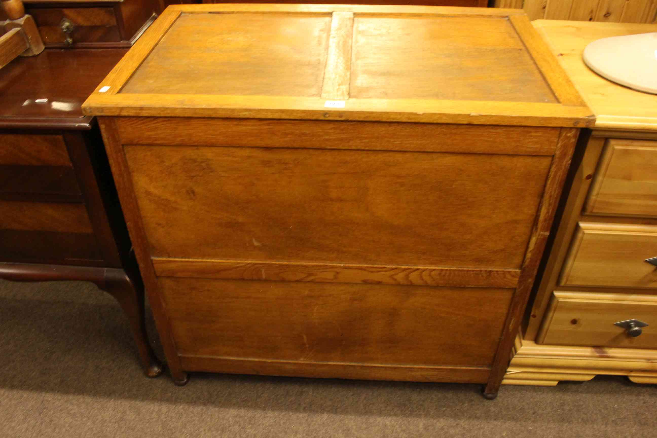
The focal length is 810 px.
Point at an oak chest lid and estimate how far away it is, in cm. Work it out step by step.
Location: (343, 67)
Opposite edges: (118, 67), (567, 79)
Apparent size = sqrt((567 - 118)^2 + (79 - 67)^2) = 449 px
Actual size ≈ 90.6 cm
Depth = focal length * actual size / apparent size = 810 * 90.6 / 449 = 163.4 cm
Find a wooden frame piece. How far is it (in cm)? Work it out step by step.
Location: (334, 272)
Opposite edges: (155, 267), (517, 278)
Apparent size = sqrt((517 - 155)^2 + (278 - 267)^2) = 362 px
Actual size ≈ 77.6 cm
Depth = focal length * actual size / apparent size = 810 * 77.6 / 362 = 173.6 cm
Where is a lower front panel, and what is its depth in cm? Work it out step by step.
Location: (335, 328)
Opposite edges: (169, 320), (500, 333)
Apparent size = sqrt((500 - 169)^2 + (333 - 320)^2) = 331 px
Actual size ≈ 75.8 cm
Depth = focal length * actual size / apparent size = 810 * 75.8 / 331 = 185.5 cm
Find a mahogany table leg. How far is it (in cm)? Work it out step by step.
Location: (134, 314)
Opposite edges: (115, 270), (156, 376)
Apparent size = sqrt((156 - 115)^2 + (376 - 270)^2) = 114 px
Actual size ≈ 26.2 cm
Depth = focal length * actual size / apparent size = 810 * 26.2 / 114 = 186.2 cm
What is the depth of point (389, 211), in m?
1.62
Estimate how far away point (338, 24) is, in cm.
177.2
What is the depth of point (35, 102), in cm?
164.0
